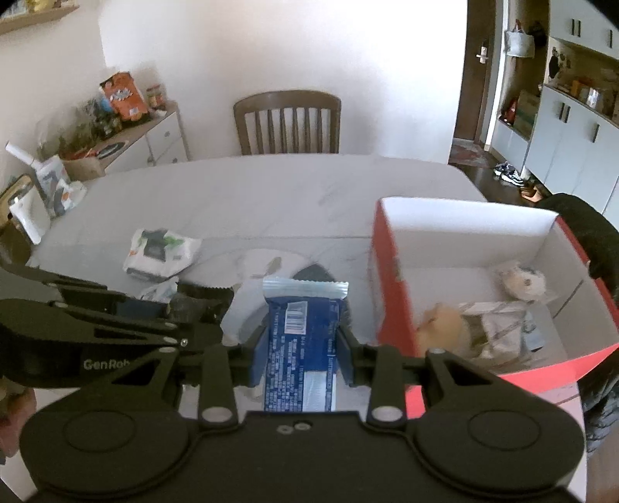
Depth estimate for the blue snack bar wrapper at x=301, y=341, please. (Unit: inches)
Approximately 5.5in.

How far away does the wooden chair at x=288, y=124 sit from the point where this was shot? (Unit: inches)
45.7in from the camera.

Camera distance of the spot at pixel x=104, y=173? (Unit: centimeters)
Estimated at 68.4cm.

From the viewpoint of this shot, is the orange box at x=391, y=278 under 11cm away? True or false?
false

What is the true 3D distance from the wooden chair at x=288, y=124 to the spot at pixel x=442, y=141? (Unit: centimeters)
That's roughly 72.9cm.

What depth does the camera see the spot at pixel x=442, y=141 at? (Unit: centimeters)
I'd say 116.9cm.

